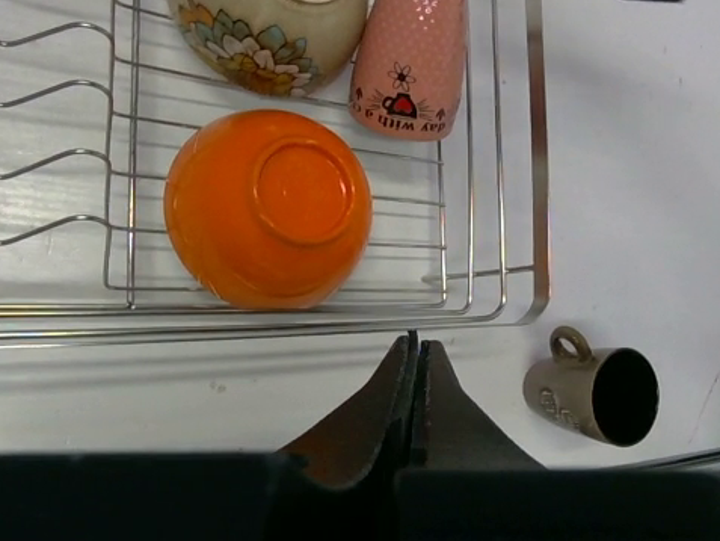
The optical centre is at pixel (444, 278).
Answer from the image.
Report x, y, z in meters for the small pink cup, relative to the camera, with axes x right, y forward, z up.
-0.020, 0.332, 0.115

